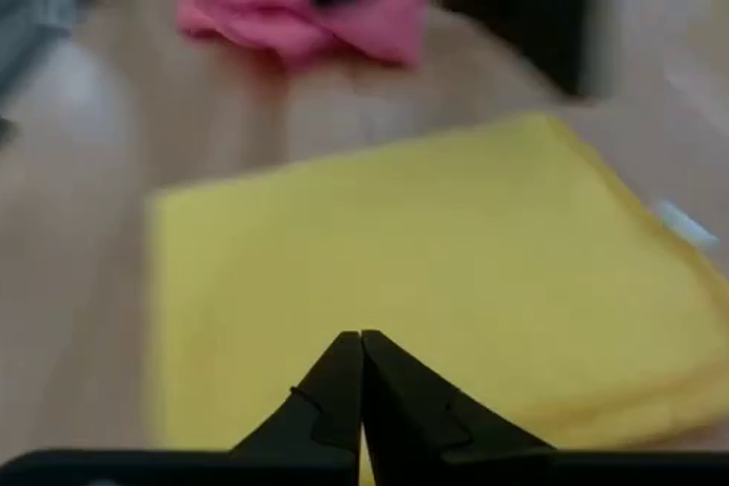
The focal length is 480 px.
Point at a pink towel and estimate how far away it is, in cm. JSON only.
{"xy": [284, 27], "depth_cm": 30.9}
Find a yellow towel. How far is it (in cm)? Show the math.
Location: (468, 241)
Edge pixels: (152, 283), (724, 280)
Apparent size = sqrt((724 - 152)^2 + (283 - 280)^2) = 572 px
Real size: about 22.7 cm
Depth = focal length * real size / apparent size = 480 * 22.7 / 572 = 19.0 cm
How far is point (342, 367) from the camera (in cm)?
8.3
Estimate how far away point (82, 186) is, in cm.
23.9
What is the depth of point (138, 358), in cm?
17.4
